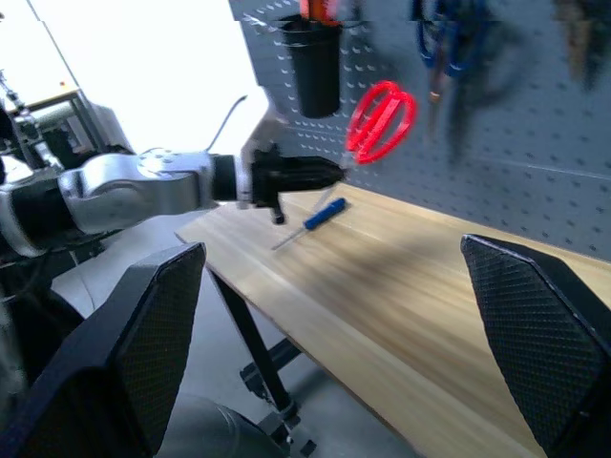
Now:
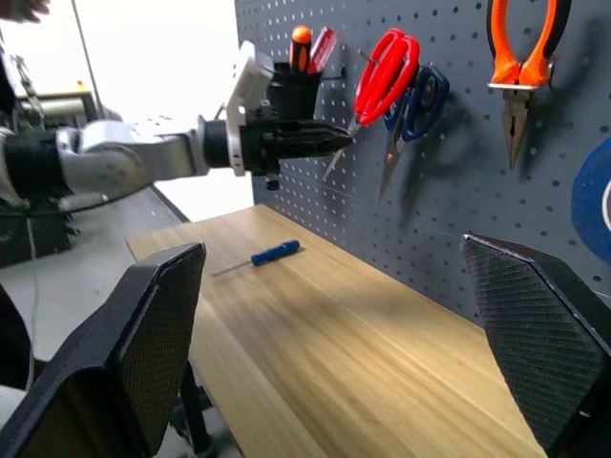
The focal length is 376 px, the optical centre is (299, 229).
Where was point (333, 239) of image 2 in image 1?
[377, 188]
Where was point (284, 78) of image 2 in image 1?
[305, 38]
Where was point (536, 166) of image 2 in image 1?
[600, 73]
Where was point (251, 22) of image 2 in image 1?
out of view
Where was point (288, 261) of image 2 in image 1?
[340, 220]
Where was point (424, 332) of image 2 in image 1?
hidden
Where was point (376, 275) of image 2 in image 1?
[430, 214]
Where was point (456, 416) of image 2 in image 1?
hidden
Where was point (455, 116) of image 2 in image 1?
[499, 39]
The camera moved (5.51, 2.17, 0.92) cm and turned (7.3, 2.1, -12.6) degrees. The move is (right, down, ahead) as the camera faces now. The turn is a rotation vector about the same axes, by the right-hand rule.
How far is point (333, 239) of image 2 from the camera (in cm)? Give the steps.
In image 1: (377, 188)
Lens distortion: small
Corrected for the turn = (377, 188) rotated by (-7.3, -2.1, 12.6) degrees = (364, 252)
Shift in x = 364 − 333 = 31 px
Pixels from centre = 364 − 299 = 65 px
Depth = (focal length × move right − pixels from centre × move ahead) / shift = (376 × 5.51 − 65 × 0.92) / 31 = (2071.76 − 59.8) / 31 = 2011.96 / 31 = 64.9 cm
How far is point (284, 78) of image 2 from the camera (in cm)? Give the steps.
In image 1: (305, 38)
Lens distortion: small
Corrected for the turn = (305, 38) rotated by (-7.3, -2.1, 12.6) degrees = (326, 99)
Shift in x = 326 − 284 = 42 px
Pixels from centre = 326 − 299 = 27 px
Depth = (focal length × move right − pixels from centre × move ahead) / shift = (376 × 5.51 − 27 × 0.92) / 42 = (2071.76 − 24.84) / 42 = 2046.92 / 42 = 48.7 cm
